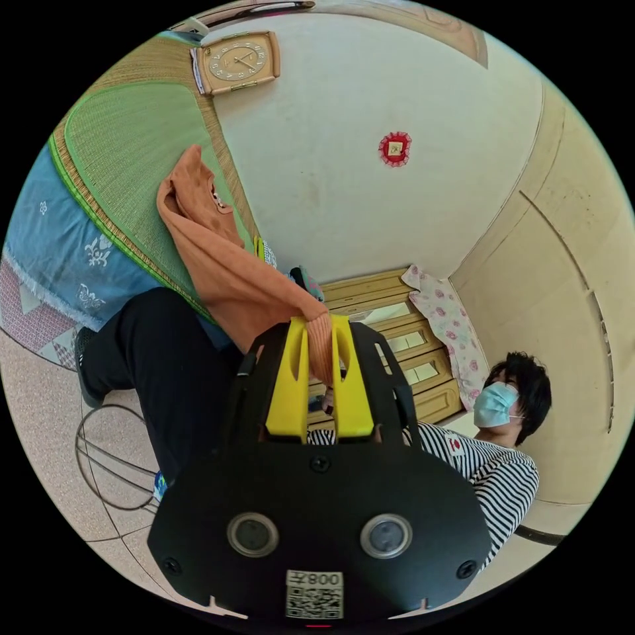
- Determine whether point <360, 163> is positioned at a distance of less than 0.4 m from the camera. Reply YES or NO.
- NO
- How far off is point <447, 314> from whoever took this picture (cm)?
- 195.7 cm
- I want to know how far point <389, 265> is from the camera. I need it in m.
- 2.248 m
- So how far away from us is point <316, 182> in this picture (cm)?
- 108.5 cm
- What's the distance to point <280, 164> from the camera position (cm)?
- 90.0 cm
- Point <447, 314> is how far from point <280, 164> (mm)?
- 2284 mm
